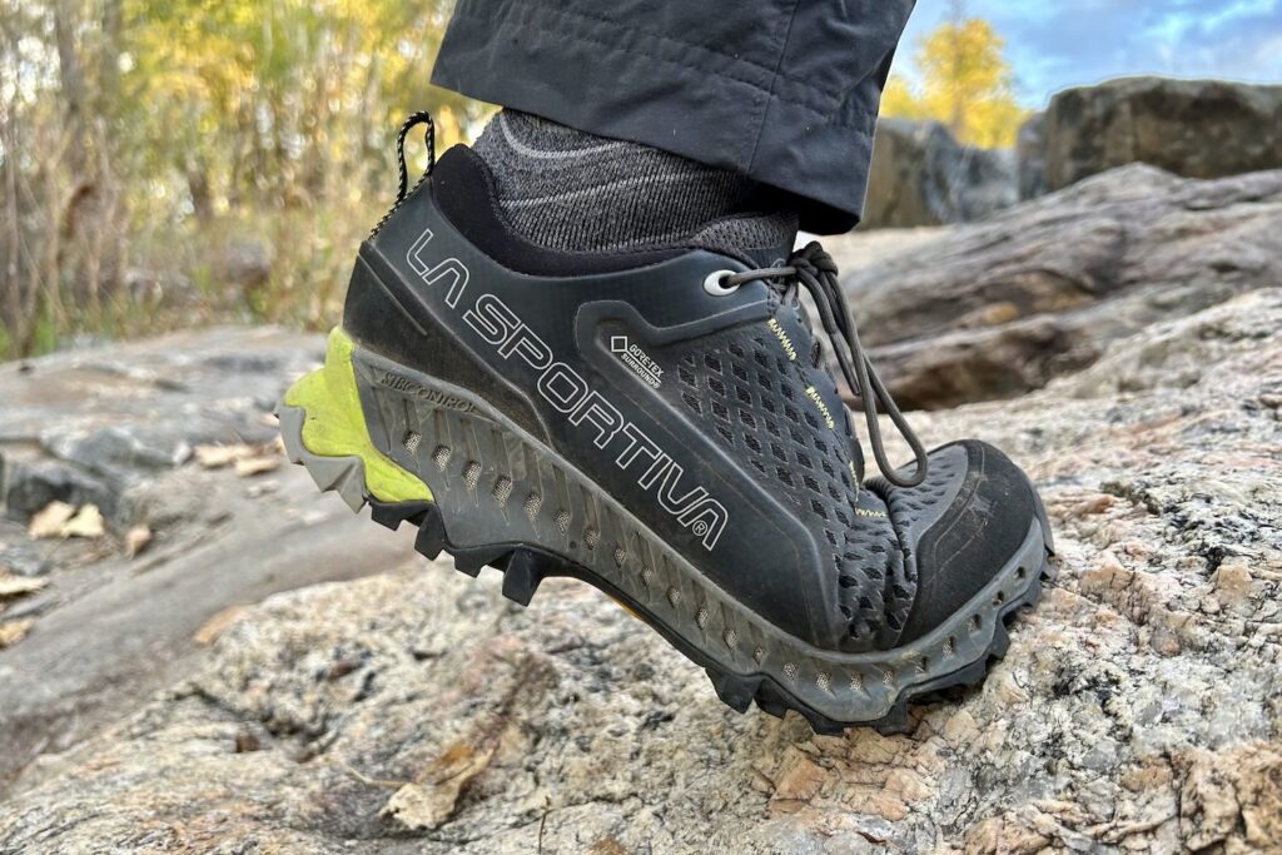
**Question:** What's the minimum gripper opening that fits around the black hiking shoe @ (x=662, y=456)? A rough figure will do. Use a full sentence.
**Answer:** The black hiking shoe @ (x=662, y=456) has a width of 13 centimeters.

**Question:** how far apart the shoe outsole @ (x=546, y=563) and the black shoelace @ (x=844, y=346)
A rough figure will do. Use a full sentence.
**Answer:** The estimated distance from the black shoelace @ (x=844, y=346) to the shoe outsole @ (x=546, y=563) is 14 centimeters.

